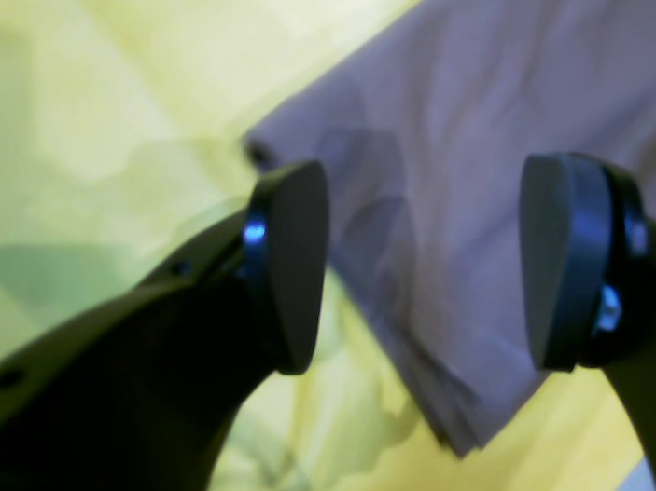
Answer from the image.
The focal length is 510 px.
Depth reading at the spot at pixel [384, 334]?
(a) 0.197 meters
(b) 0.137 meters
(a) 0.197 meters

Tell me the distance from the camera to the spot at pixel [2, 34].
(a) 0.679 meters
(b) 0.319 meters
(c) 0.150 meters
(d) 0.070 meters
(c) 0.150 meters

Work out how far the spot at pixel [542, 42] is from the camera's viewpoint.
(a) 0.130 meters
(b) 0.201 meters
(b) 0.201 meters

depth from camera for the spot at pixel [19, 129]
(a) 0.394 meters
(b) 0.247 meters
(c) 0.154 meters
(c) 0.154 meters

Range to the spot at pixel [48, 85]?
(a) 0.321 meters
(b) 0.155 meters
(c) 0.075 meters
(b) 0.155 meters

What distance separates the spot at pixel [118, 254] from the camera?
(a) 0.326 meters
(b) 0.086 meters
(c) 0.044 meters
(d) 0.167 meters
(d) 0.167 meters

